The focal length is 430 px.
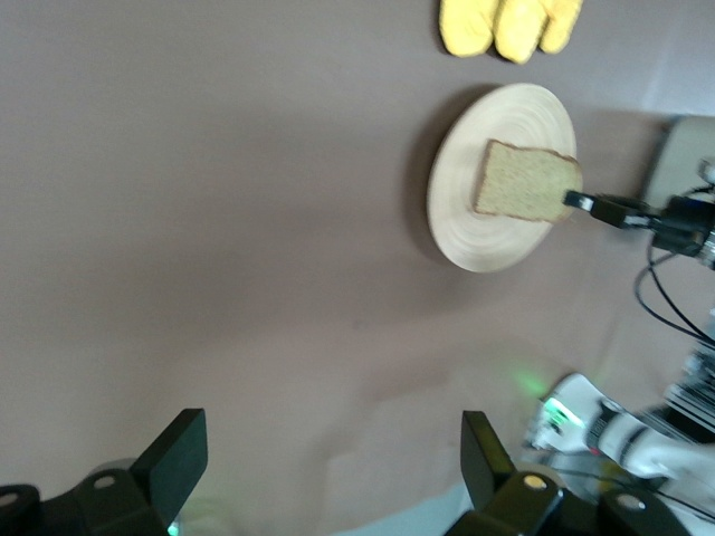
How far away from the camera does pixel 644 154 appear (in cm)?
90.6

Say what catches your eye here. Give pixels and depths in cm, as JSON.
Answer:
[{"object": "toast", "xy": [526, 183], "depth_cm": 71.0}, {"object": "plate", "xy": [474, 228], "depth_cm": 72.2}]

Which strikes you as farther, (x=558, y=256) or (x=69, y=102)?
(x=558, y=256)

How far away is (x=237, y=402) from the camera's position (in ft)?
2.140

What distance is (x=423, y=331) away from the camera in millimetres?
788

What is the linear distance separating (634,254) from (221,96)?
3.296 ft

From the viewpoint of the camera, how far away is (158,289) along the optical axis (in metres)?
0.530

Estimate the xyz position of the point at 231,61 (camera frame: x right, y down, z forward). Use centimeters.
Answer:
(-14.1, -23.1, 47.1)

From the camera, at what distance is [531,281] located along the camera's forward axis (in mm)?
889

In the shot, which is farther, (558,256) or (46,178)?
(558,256)

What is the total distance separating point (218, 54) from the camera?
0.462 meters

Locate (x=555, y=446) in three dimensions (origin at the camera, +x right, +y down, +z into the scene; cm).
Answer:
(50.7, 45.1, 112.0)

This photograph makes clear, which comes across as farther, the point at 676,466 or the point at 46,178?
the point at 676,466

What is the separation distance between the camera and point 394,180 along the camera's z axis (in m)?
0.634

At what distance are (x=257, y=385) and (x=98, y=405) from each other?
0.209 meters

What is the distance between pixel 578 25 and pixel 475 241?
0.380 meters

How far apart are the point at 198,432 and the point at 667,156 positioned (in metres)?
1.057

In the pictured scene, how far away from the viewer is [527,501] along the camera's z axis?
9.7 cm
